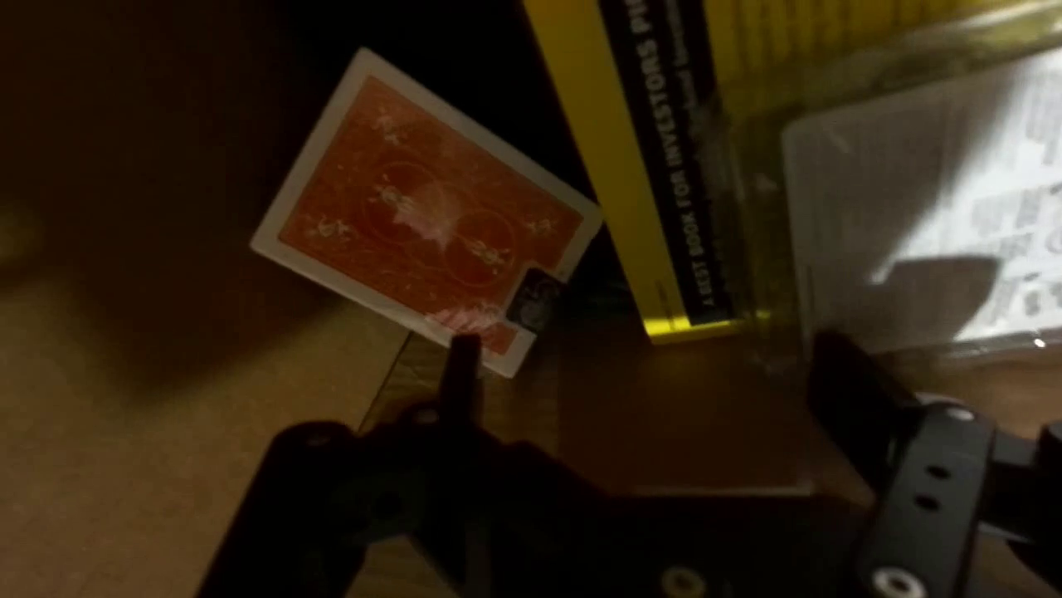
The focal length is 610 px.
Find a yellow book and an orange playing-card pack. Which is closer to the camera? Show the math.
Yellow book: pixel (638, 208), depth: about 15.3 cm
Orange playing-card pack: pixel (423, 208), depth: about 18.5 cm
Depths: 15.3 < 18.5
Answer: yellow book
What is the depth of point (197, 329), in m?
0.170
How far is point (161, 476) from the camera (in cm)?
15.9
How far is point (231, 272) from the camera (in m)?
0.180
